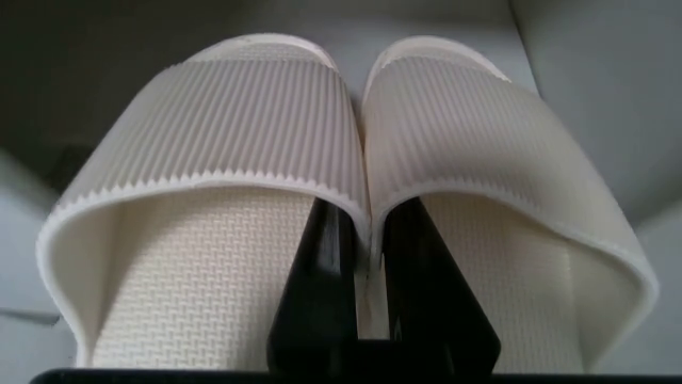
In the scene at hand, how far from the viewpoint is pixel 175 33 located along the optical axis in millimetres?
251

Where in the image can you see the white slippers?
(256, 139)

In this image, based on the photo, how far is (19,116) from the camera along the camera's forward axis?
224 millimetres

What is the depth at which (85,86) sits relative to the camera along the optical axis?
0.770ft

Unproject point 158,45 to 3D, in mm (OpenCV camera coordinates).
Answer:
(-130, -105, 248)

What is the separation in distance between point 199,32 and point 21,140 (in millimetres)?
132

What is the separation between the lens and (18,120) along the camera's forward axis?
0.223 meters

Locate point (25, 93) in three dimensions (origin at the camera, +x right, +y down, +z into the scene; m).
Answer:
(-0.211, -0.066, 0.232)

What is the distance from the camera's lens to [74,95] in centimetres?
23.2

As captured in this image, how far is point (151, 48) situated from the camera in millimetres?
248

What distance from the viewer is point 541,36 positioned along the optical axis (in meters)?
0.253

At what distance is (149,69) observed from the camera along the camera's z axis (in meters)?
0.244
